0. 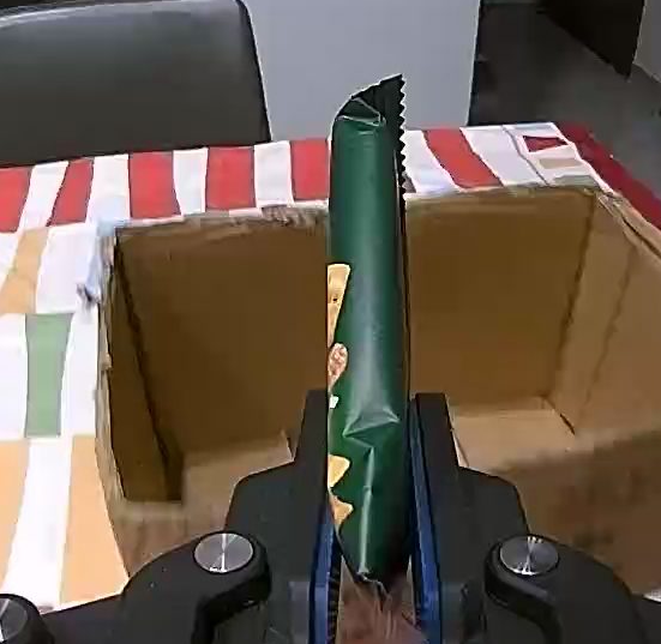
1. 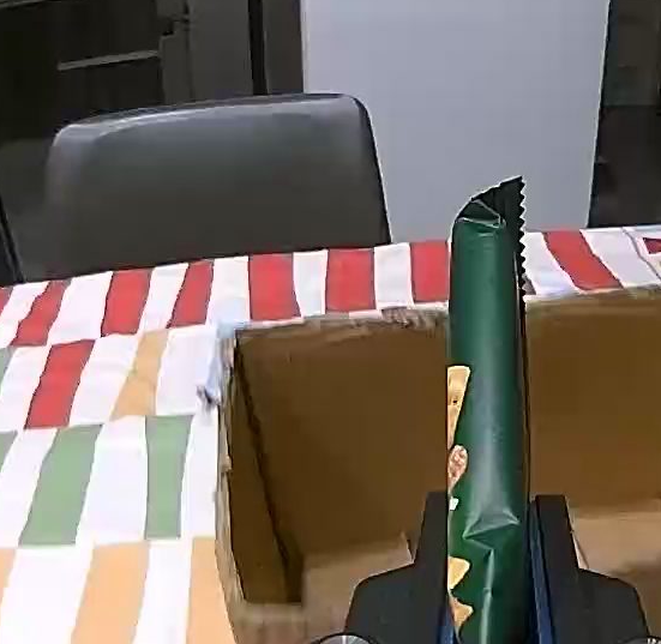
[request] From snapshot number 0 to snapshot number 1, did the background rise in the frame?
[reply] no
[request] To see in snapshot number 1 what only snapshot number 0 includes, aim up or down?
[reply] down
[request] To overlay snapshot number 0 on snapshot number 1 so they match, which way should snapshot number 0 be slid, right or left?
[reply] right
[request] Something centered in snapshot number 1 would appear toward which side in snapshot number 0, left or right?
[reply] left
